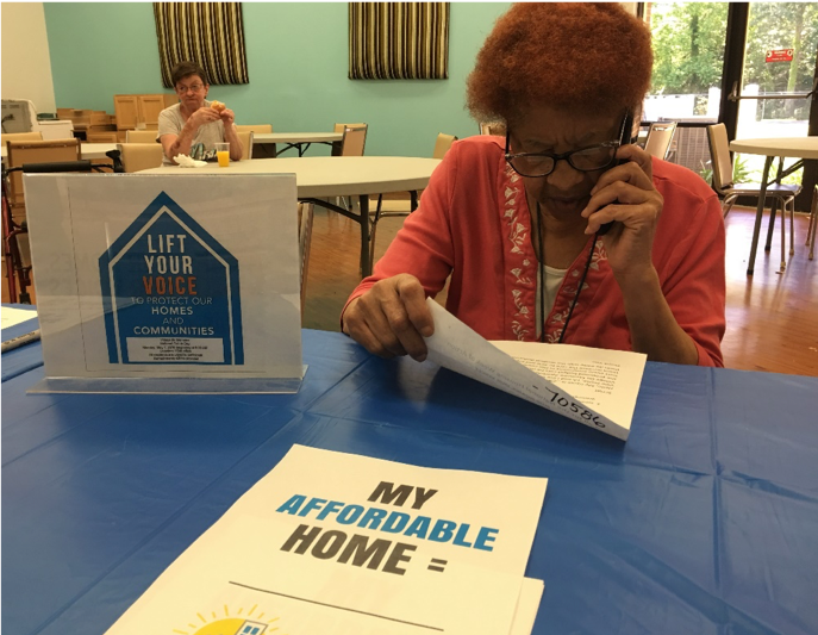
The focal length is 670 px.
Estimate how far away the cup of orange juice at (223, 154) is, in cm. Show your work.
Edge pixels: (222, 142), (223, 167)
Actual size ≈ 11.1 cm
Apparent size = sqrt((223 - 222)^2 + (167 - 142)^2) = 25 px
Depth = focal length * actual size / apparent size = 670 * 11.1 / 25 = 297.5 cm
